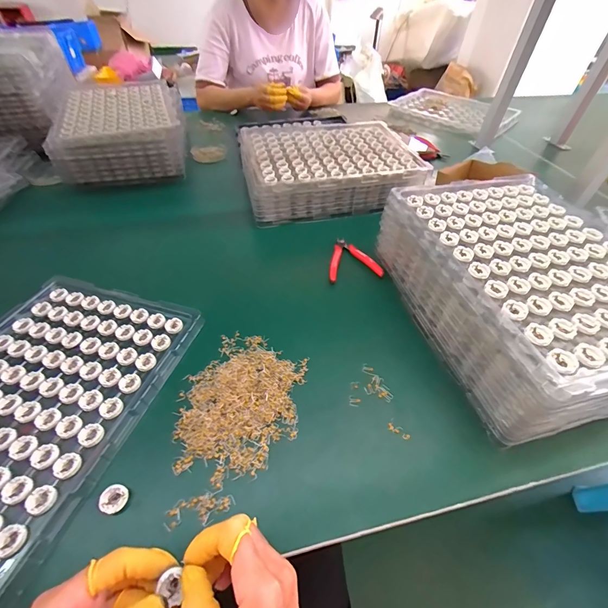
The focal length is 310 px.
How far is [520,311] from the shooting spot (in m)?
0.321

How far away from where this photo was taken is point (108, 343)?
1.358 feet

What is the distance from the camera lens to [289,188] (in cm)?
57.6

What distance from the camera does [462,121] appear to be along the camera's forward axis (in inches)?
40.09

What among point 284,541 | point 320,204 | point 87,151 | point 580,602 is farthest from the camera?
point 580,602

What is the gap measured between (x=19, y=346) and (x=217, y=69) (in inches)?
42.98

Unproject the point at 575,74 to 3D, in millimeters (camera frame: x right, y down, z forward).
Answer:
(922, -782, 1061)

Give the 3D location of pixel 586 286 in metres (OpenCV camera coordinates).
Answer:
(0.316, -0.020, 0.349)

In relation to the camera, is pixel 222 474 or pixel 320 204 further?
pixel 320 204

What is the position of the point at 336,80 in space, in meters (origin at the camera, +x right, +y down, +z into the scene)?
(0.125, -0.853, 1.189)

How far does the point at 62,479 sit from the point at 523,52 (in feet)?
3.789

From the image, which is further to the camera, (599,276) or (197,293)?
(197,293)

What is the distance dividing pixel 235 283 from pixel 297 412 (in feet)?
2.049

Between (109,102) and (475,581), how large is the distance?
1576 millimetres

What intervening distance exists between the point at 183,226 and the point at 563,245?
0.717m

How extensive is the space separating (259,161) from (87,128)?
429 millimetres

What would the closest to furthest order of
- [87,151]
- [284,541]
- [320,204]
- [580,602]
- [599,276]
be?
[284,541] → [599,276] → [320,204] → [87,151] → [580,602]

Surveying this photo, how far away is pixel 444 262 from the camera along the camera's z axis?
391 mm

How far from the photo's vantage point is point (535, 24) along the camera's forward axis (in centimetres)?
69.8

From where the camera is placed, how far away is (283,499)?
305 millimetres

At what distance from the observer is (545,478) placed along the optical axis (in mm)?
323

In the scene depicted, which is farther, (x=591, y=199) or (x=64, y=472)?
(x=591, y=199)

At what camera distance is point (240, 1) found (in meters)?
0.988
